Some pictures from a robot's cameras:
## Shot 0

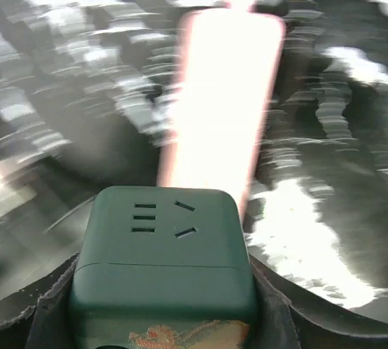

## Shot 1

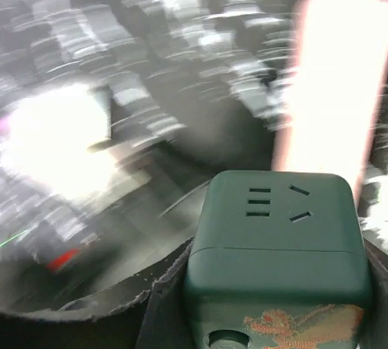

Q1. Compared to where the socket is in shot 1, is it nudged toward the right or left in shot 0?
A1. Left.

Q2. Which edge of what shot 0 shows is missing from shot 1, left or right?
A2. Right.

